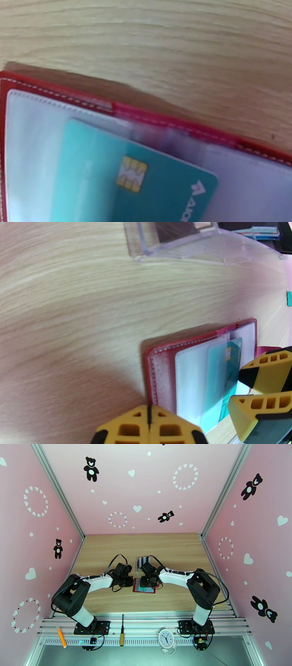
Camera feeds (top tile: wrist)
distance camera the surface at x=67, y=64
0.096 m
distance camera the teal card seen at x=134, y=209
0.085 m
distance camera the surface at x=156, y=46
0.086 m
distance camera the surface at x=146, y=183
0.082 m
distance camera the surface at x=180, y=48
0.084 m
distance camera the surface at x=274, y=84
0.077 m
